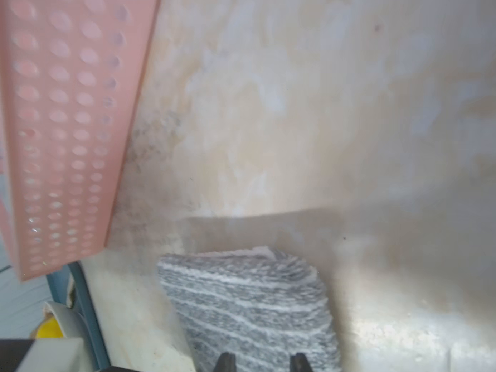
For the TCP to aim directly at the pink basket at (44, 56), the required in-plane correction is thirteen centimetres left and ten centimetres up.
